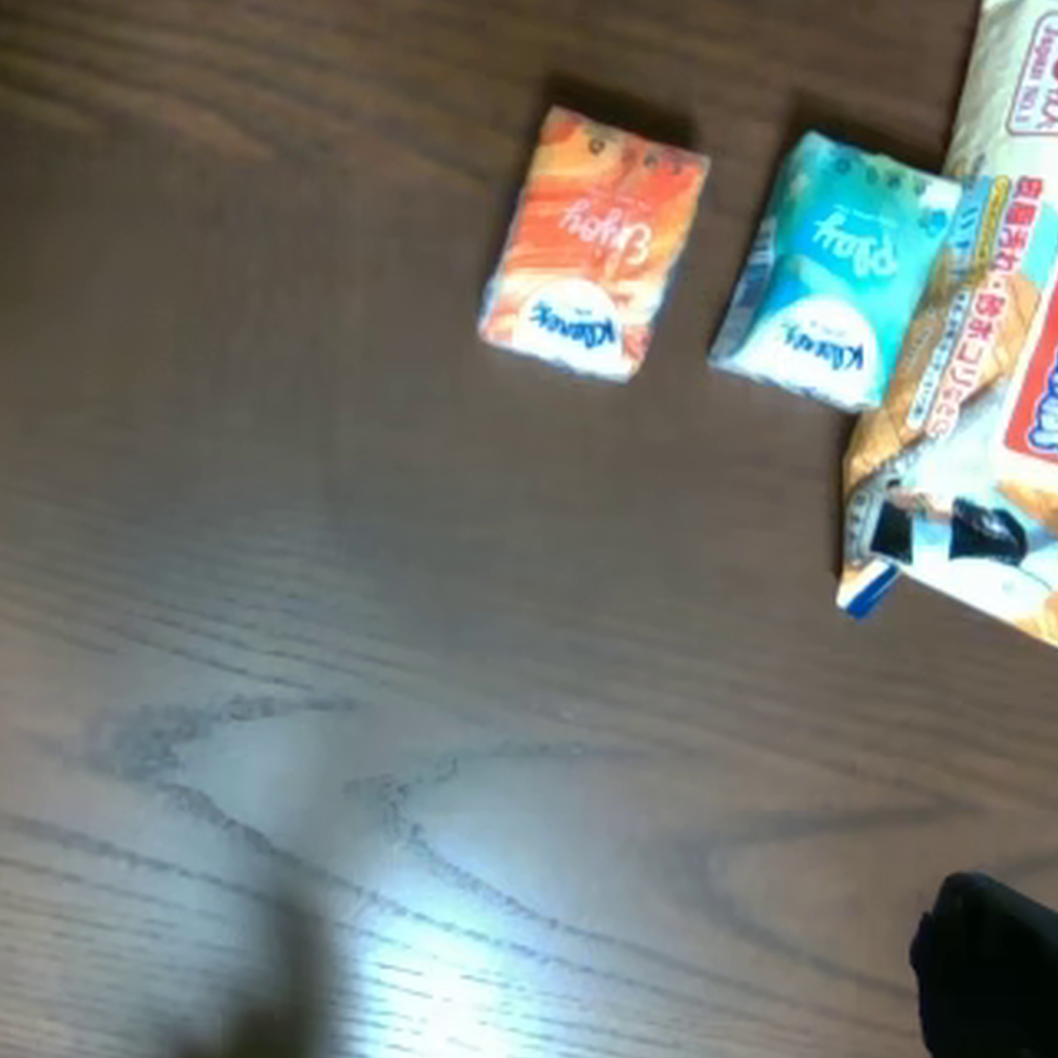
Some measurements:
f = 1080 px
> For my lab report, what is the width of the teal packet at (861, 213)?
around 5.2 centimetres
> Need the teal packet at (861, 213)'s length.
around 7.4 centimetres
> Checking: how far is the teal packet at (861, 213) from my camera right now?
around 32.5 centimetres
